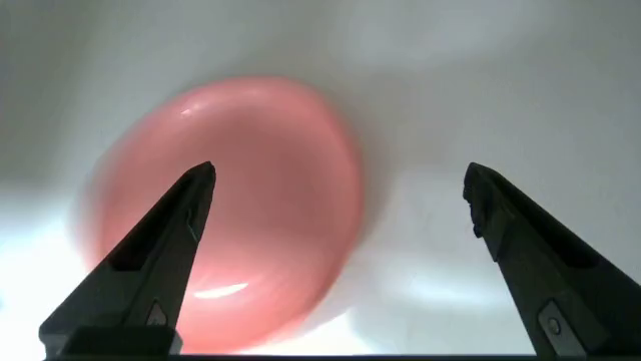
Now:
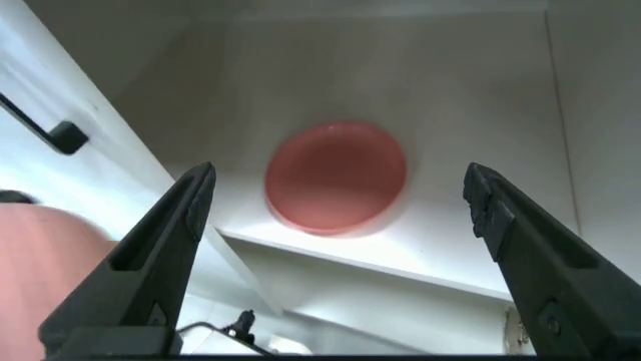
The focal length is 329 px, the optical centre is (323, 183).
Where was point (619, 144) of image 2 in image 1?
out of view
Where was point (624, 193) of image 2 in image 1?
out of view
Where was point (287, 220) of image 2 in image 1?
hidden
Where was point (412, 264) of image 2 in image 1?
out of view
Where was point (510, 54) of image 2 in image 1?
out of view
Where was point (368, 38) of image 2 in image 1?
out of view
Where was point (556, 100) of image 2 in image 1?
out of view
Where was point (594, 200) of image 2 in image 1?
out of view
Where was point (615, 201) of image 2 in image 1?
out of view
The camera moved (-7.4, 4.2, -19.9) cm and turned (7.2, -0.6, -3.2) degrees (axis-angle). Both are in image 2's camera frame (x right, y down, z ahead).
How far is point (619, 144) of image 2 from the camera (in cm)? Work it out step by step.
In image 1: out of view, so can't triangulate
Depth ≈ 27.1 cm
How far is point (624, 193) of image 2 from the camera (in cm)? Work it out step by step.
In image 1: out of view, so can't triangulate
Depth ≈ 25.5 cm
